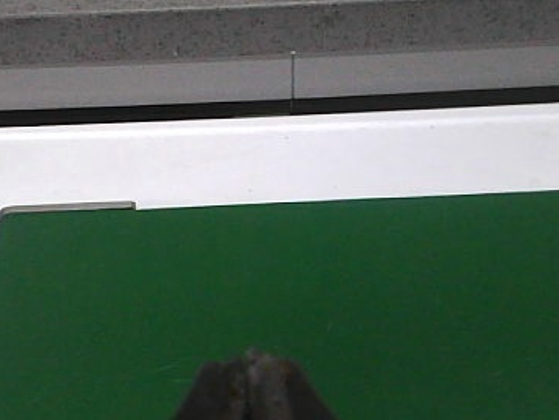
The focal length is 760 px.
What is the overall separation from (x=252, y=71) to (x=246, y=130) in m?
0.044

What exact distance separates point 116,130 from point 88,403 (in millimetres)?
290

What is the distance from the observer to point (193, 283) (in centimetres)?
38.4

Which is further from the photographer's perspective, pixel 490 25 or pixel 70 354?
pixel 490 25

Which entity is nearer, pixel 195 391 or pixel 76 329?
pixel 195 391

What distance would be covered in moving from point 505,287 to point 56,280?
0.740 feet

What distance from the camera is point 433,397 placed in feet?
1.094

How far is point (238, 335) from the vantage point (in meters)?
0.360

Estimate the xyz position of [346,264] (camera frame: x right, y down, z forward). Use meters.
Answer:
(0.034, 0.028, 0.392)

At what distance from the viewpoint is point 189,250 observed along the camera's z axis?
0.401 m

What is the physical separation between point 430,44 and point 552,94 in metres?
0.117

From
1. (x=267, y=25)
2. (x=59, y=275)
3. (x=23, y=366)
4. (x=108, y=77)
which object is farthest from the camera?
(x=108, y=77)

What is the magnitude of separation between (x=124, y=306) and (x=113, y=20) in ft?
0.761

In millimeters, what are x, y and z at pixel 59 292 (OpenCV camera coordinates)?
(-112, 42, 381)

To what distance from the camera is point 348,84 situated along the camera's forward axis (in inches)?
22.84

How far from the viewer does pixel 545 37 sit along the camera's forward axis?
0.549 m

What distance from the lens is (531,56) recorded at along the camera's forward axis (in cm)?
56.5

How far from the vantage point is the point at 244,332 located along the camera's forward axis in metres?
0.362

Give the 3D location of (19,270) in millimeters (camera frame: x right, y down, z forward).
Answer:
(-136, 32, 391)

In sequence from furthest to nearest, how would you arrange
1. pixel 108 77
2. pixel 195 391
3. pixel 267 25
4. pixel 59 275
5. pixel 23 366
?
pixel 108 77 → pixel 267 25 → pixel 59 275 → pixel 23 366 → pixel 195 391

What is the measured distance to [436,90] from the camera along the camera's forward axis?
1.933 feet

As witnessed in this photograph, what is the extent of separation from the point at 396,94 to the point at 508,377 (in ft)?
0.981
